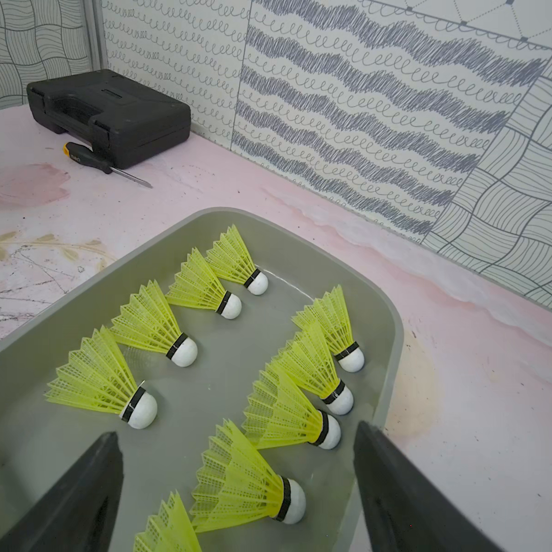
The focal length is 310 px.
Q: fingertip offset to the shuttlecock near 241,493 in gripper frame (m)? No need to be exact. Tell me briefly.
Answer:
0.00 meters to the right, 0.12 meters down and 0.05 meters forward to get there.
